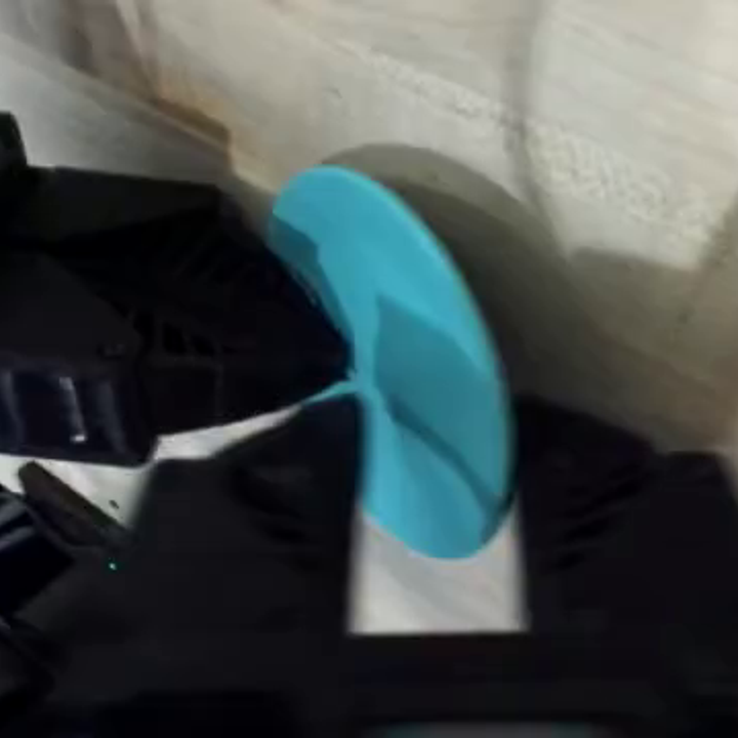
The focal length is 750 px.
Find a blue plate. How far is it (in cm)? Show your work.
Position in the image: (363, 253)
Edges: (336, 167), (474, 551)
Size in pixels = sqrt((474 - 336)^2 + (551 - 167)^2) = 408 px
True size: about 10.5 cm
Distance from the camera = focal length * true size / size in pixels = 750 * 10.5 / 408 = 19.3 cm
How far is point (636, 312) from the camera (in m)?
0.18
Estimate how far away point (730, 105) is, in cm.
14.6
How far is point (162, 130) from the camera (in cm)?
24.0
